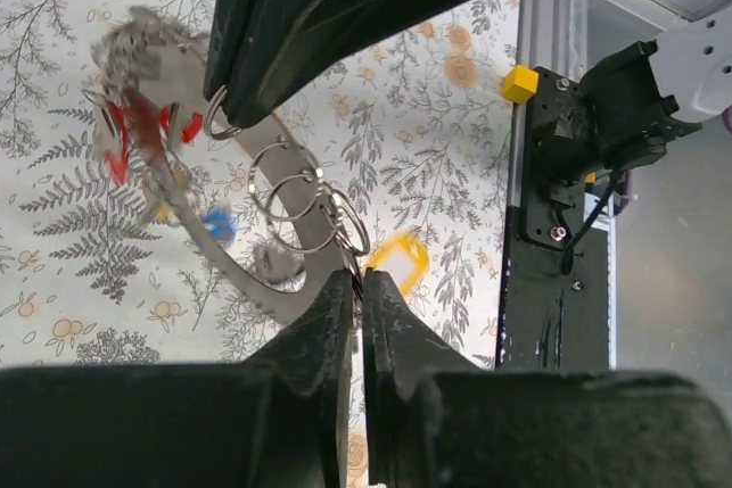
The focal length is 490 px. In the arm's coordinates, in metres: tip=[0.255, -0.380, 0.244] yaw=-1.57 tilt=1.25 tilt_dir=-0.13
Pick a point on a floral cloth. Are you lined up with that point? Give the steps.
Floral cloth: at (32, 282)
Going straight down, the gripper lands at: (253, 348)
Offset right in the picture ≈ -0.144 m
Offset up in the picture ≈ 0.035 m
Picture right, in the arm's axes = (cos(yaw), sin(yaw)) = (cos(-1.57), sin(-1.57)) = (0.001, -1.000)
Picture up, in the arm's axes = (-sin(yaw), cos(yaw)) = (1.000, 0.001)
Move = offset right × picture right + offset up × picture up = -0.144 × (0.001, -1.000) + 0.035 × (1.000, 0.001) = (0.035, 0.144) m
Target = tip + move = (0.255, -0.380) + (0.035, 0.144) = (0.290, -0.236) m
Distance to move = √(0.035² + 0.144²) = 0.148 m
Lined up (within 0.02 m)? 0.148 ≥ 0.02, so no
